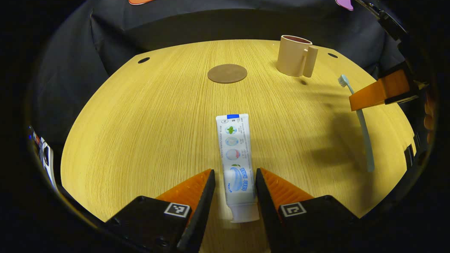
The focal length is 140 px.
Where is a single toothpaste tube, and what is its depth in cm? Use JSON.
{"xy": [235, 148], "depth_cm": 13.1}
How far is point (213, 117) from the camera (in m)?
0.19
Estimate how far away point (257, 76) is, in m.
0.27
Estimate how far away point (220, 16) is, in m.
0.38
